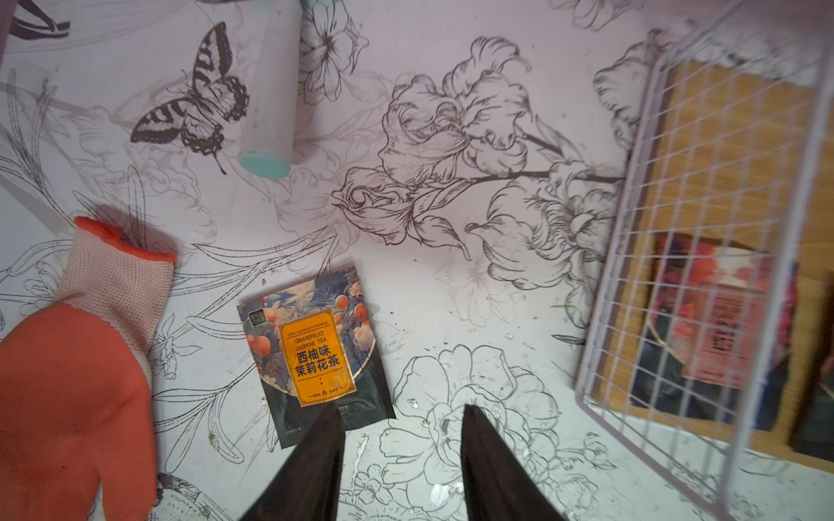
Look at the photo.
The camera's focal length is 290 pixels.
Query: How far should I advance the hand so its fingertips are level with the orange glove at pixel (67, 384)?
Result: 6.5 cm.
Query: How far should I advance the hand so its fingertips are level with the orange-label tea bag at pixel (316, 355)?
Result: 7.2 cm.
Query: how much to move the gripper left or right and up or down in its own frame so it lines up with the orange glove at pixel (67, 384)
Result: 20.8 cm left; 6.0 cm down.
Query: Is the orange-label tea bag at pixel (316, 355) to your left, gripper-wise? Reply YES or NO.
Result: YES.
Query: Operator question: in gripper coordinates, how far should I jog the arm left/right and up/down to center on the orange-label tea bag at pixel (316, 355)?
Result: 5.4 cm left; 4.5 cm down.
